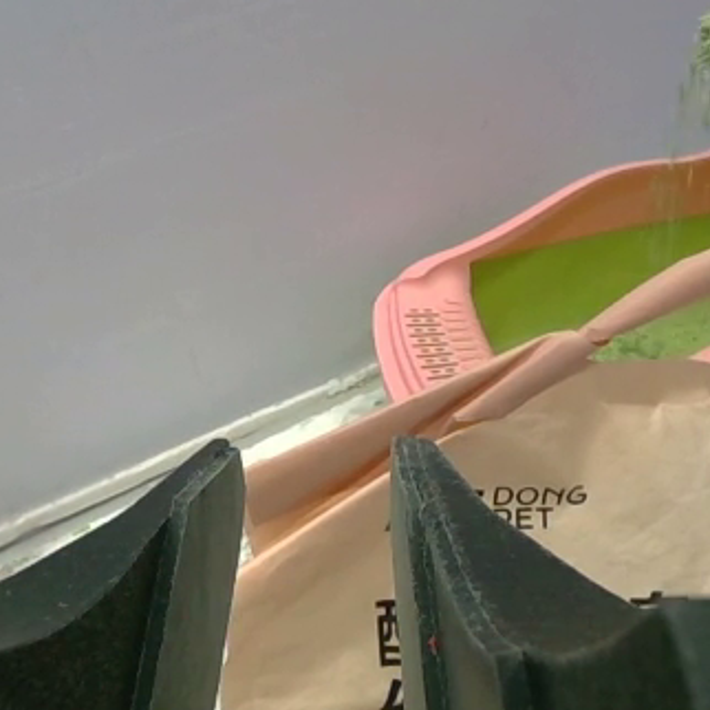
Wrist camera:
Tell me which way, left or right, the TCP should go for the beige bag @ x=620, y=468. Right
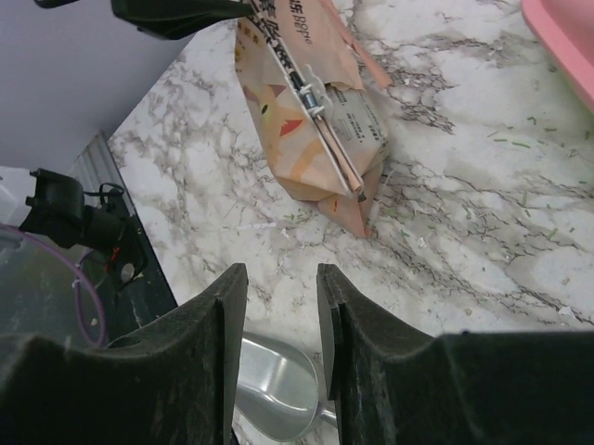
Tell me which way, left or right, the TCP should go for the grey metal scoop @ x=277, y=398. Left
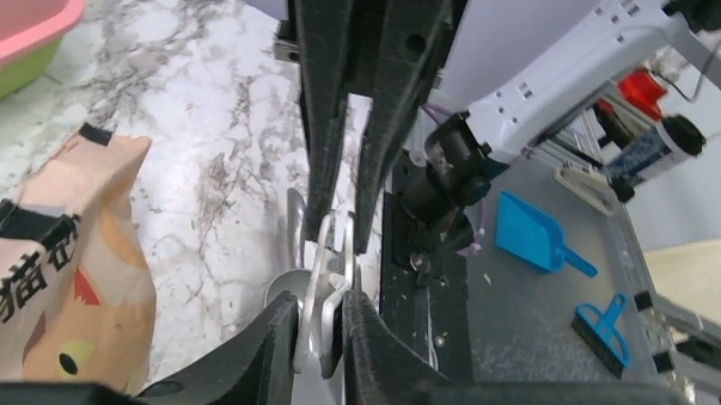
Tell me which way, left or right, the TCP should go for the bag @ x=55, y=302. Left
